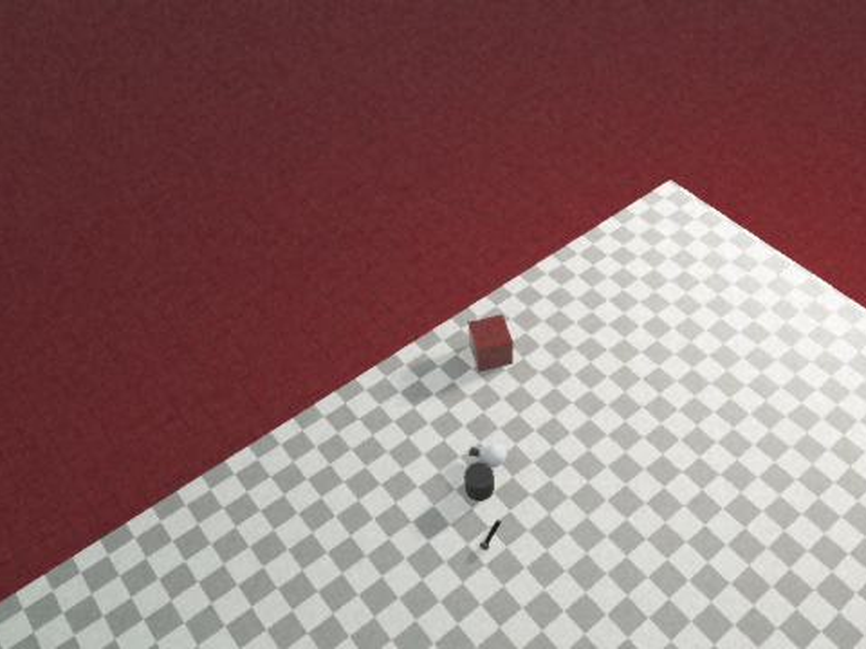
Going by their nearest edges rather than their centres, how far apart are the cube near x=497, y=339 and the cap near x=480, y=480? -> 0.141 meters
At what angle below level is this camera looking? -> 50°
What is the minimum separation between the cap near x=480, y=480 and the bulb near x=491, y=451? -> 0.008 meters
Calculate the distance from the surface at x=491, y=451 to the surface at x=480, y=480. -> 0.038 meters
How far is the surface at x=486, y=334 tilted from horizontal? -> 0°
